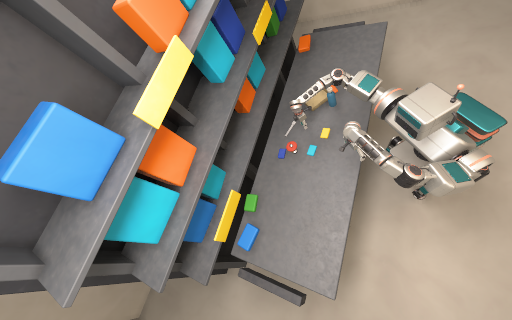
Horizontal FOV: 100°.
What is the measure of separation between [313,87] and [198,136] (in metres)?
0.850

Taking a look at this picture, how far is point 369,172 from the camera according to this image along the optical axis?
2203mm

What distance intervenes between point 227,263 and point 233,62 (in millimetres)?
1732

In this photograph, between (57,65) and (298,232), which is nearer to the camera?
(57,65)

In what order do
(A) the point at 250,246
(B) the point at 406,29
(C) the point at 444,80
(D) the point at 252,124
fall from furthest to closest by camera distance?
1. (B) the point at 406,29
2. (C) the point at 444,80
3. (D) the point at 252,124
4. (A) the point at 250,246

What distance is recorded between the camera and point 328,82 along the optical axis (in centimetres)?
148.1

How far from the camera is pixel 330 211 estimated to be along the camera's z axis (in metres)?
1.494

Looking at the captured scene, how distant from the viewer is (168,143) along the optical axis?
3.851ft

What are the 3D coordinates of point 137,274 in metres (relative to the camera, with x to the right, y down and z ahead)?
(-0.648, 0.626, 1.191)

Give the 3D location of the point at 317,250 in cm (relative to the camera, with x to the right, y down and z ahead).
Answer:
(40.5, 59.6, 143.5)

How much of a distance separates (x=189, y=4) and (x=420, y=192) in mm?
2034

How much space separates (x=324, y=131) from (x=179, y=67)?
1.173 m

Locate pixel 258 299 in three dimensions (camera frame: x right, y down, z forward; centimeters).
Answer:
(2.5, 139.9, 218.5)

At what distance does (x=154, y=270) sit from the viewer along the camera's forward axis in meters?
1.154

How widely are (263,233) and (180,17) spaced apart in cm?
145.7

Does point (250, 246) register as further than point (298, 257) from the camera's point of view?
Yes

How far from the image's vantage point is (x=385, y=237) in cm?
194.0

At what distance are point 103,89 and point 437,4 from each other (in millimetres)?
3627

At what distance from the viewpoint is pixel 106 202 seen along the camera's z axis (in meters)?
0.866

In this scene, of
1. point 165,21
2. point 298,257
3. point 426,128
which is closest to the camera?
point 426,128

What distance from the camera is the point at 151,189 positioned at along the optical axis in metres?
1.110

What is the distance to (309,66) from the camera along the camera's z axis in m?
2.068

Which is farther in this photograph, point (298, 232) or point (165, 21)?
point (298, 232)
